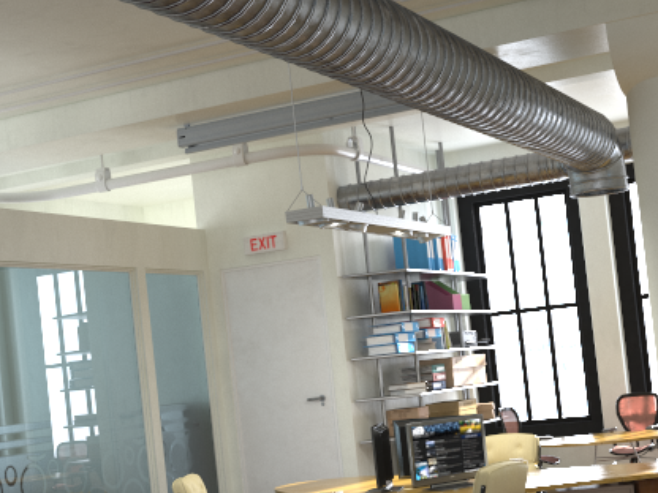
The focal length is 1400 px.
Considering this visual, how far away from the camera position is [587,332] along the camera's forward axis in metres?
18.0

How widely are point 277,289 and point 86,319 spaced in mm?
2709

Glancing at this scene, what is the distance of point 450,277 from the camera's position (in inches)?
674

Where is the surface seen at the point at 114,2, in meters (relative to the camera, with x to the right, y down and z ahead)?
(-1.48, -1.68, 9.69)

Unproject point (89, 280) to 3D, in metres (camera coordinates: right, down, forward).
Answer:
(-2.35, 0.33, 13.57)

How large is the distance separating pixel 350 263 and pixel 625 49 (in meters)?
5.29

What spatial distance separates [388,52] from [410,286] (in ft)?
27.3

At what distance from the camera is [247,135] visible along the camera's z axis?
12.6 metres

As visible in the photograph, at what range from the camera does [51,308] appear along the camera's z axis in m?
12.9

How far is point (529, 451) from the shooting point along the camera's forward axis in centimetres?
1299

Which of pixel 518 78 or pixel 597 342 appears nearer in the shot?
pixel 518 78

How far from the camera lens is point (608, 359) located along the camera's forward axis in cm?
1770

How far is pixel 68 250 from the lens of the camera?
13.2 m

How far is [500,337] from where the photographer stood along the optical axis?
23908 millimetres

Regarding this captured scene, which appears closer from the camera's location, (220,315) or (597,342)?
(220,315)

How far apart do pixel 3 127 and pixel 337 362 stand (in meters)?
4.45

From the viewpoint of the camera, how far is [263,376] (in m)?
15.5

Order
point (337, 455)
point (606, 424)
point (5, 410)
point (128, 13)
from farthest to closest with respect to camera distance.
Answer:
point (606, 424) → point (337, 455) → point (5, 410) → point (128, 13)

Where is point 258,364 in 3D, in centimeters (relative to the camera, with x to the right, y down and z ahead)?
(-79, 131, 1549)

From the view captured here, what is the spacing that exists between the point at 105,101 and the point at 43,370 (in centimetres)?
251

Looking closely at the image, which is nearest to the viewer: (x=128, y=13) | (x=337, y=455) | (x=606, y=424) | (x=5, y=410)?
(x=128, y=13)

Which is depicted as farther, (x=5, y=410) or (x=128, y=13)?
(x=5, y=410)

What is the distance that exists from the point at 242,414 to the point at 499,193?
5005mm
